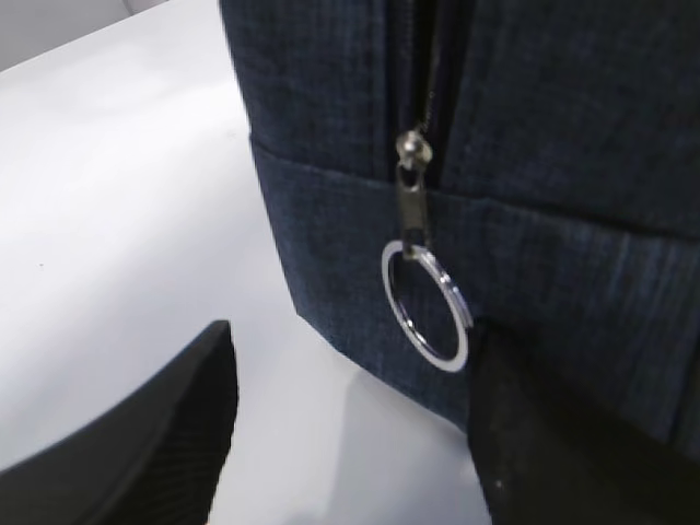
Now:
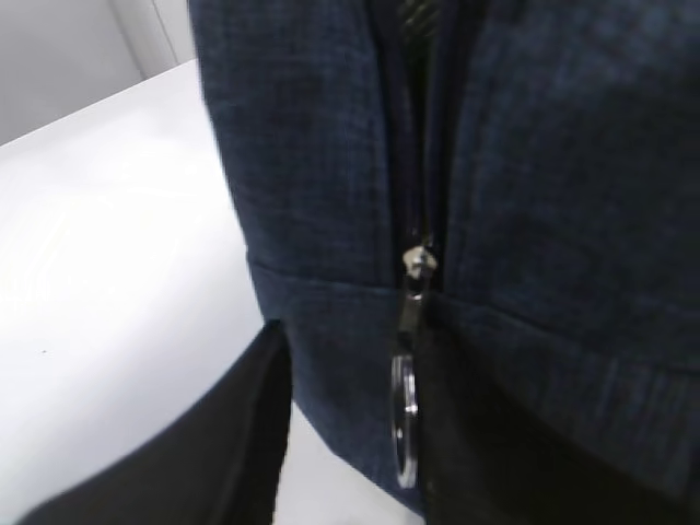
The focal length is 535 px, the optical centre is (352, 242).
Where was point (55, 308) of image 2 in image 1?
[38, 236]
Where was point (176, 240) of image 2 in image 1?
[164, 171]
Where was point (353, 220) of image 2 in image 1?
[348, 91]
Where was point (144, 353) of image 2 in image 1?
[131, 279]
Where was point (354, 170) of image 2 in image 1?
[351, 27]
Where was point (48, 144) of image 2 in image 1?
[32, 78]
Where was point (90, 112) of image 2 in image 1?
[75, 46]
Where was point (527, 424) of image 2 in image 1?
on the gripper
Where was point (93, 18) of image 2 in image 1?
out of view
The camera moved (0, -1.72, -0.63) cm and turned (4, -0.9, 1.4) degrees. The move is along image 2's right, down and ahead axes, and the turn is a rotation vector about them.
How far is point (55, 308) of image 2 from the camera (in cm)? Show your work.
Same point in image 1: (38, 236)
Lens distortion: small
Corrected for the turn = (38, 236) rotated by (-4, 0.9, -1.4) degrees = (49, 281)
Disparity in y = 281 - 308 = -27 px
Pixels from centre = 281 - 242 = 39 px
Depth = (focal length * move down - pixels from centre * move ahead) / disparity = (535 * (-1.72) - 39 * (-0.63)) / (-27) = (-920.2 - (-24.57)) / (-27) = -895.63 / (-27) = 33.2 cm
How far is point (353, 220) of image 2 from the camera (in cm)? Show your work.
Same point in image 1: (348, 91)
Lens distortion: small
Corrected for the turn = (348, 91) rotated by (-4, 0.9, -1.4) degrees = (353, 131)
Disparity in y = 131 - 220 = -89 px
Pixels from centre = 131 - 242 = -111 px
Depth = (focal length * move down - pixels from centre * move ahead) / disparity = (535 * (-1.72) - (-111) * (-0.63)) / (-89) = (-920.2 - 69.93) / (-89) = -990.13 / (-89) = 11.1 cm
